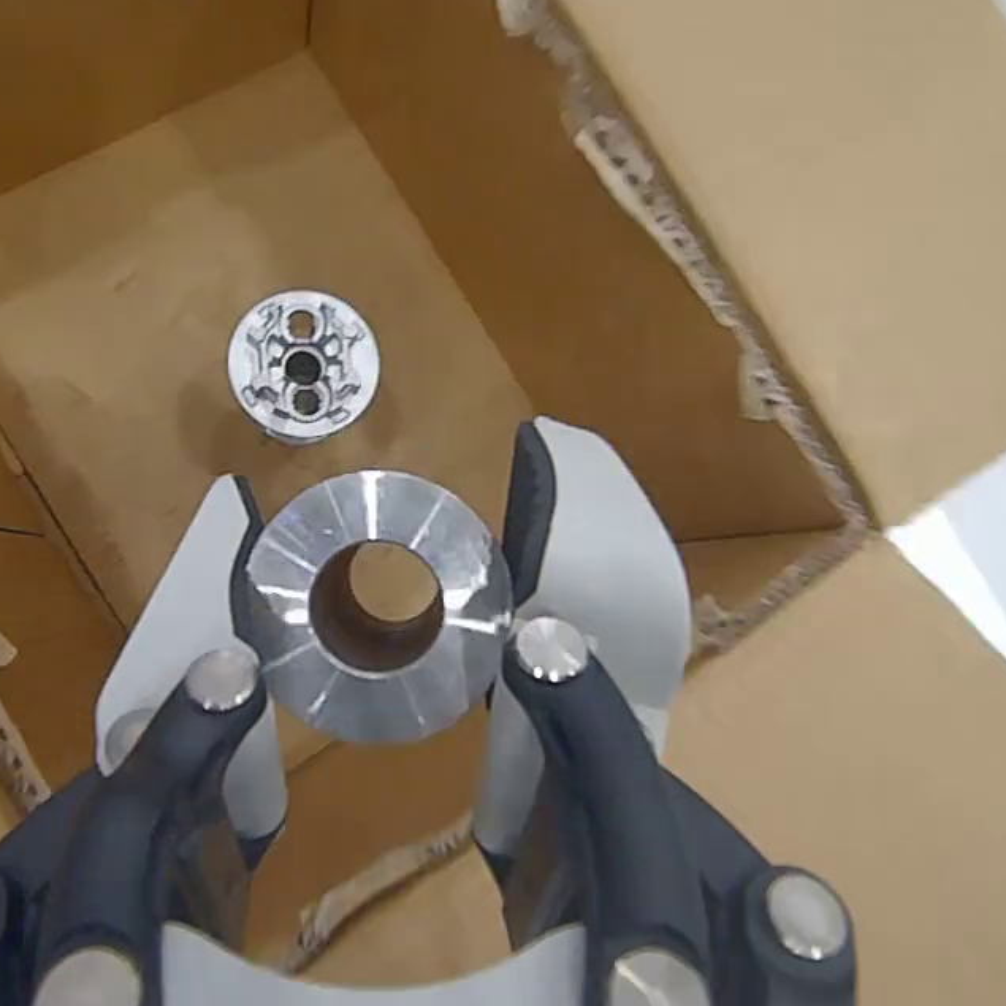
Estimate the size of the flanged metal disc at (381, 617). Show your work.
True size ≈ 3.5 cm
Edge pixels: (368, 471), (393, 742)
Apparent size = √((393 − 368)² + (742 − 471)²) = 272 px
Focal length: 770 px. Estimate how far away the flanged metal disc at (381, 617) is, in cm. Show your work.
Distance from the camera = focal length × true size / apparent size = 770 × 3.5 / 272 = 9.9 cm
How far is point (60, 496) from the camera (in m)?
0.325
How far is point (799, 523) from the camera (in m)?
0.236
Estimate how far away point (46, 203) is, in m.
0.342
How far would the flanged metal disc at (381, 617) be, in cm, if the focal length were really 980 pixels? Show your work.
Distance from the camera = focal length × true size / apparent size = 980 × 3.5 / 272 = 12.6 cm
